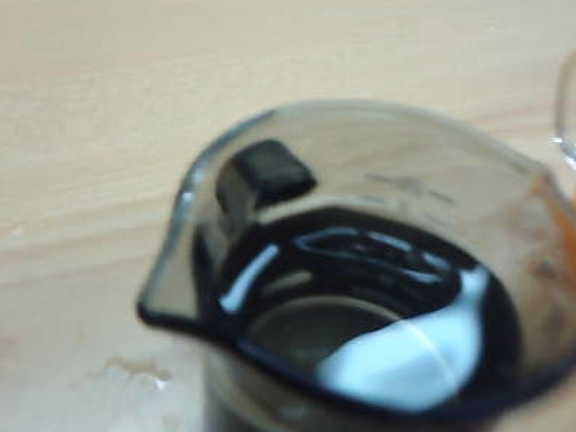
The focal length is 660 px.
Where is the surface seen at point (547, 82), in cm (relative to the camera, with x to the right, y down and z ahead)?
(9.6, -4.9, 24.5)

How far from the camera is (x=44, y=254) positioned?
0.161 m

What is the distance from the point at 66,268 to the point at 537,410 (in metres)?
0.112

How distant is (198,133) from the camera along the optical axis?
0.201m

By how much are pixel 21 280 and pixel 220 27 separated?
131 millimetres

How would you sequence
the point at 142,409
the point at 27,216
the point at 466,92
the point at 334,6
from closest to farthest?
the point at 142,409 < the point at 27,216 < the point at 466,92 < the point at 334,6

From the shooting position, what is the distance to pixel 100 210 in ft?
0.569

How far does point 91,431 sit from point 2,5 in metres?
0.173

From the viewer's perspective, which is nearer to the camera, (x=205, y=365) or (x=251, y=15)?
(x=205, y=365)

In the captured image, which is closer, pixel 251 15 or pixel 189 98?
pixel 189 98

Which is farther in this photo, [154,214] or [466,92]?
[466,92]

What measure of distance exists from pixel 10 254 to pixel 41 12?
0.116 m

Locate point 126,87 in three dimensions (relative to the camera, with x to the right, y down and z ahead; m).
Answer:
(-0.051, -0.041, 0.214)

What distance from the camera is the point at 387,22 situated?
0.266 meters

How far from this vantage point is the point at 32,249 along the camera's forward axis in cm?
16.2

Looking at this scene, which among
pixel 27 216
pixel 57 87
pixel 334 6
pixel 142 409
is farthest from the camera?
pixel 334 6

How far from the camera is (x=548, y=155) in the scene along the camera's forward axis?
213 mm

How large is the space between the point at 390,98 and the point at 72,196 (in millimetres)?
109

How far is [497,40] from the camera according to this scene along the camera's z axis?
0.264 meters

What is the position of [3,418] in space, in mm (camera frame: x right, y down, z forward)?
(-55, 39, 130)

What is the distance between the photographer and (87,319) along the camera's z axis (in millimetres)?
148

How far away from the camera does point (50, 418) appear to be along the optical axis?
5.14 inches

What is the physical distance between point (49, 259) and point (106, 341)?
0.093ft
